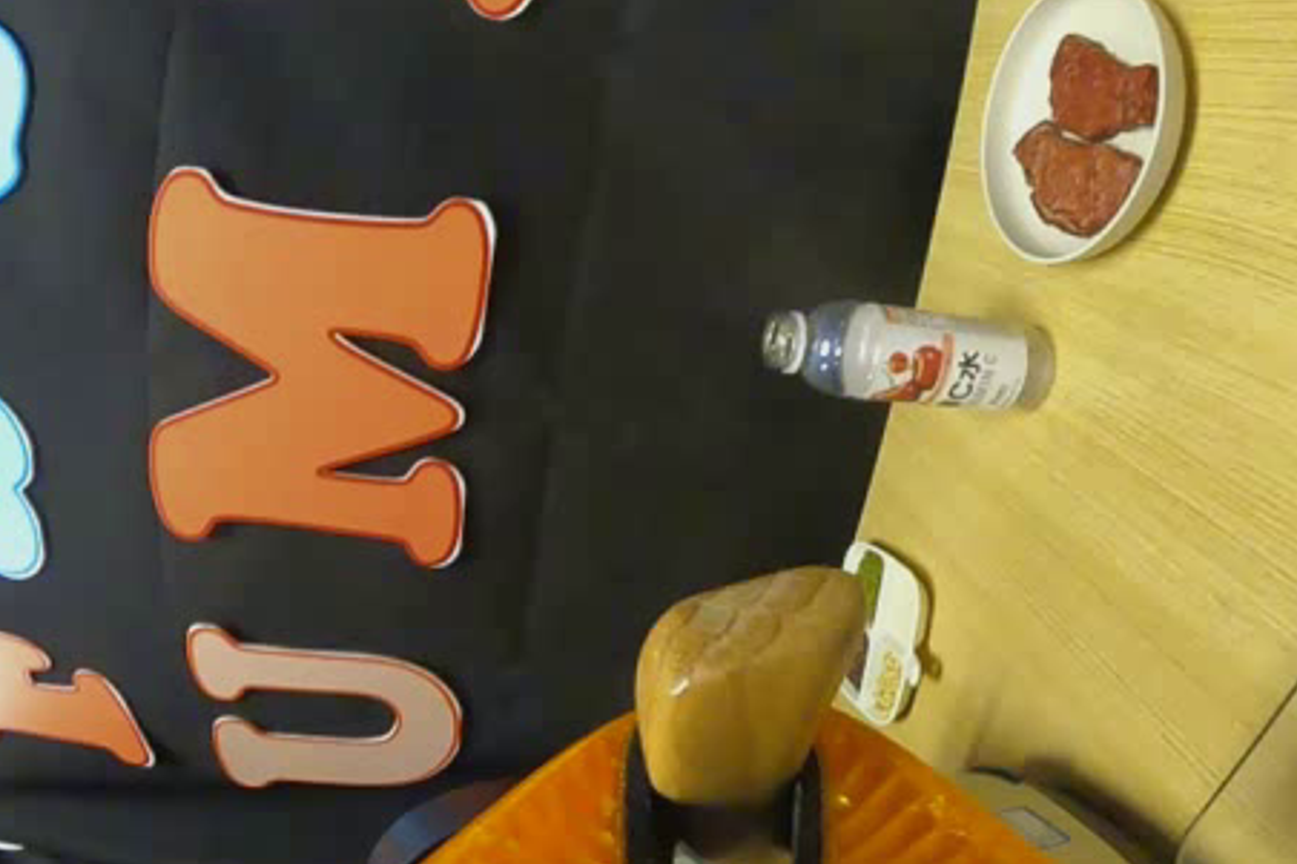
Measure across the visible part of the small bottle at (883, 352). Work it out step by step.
Real size: about 19.5 cm
Edge pixels: (761, 339), (1049, 371)
Apparent size = sqrt((1049 - 761)^2 + (371 - 339)^2) = 290 px
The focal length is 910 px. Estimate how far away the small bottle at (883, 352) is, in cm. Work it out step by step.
Distance from the camera = focal length * real size / apparent size = 910 * 19.5 / 290 = 61.2 cm
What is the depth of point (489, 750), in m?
0.899
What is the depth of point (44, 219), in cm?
65.0
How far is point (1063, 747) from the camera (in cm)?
50.8
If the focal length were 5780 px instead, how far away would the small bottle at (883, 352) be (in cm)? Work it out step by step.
Distance from the camera = focal length * real size / apparent size = 5780 * 19.5 / 290 = 388.7 cm
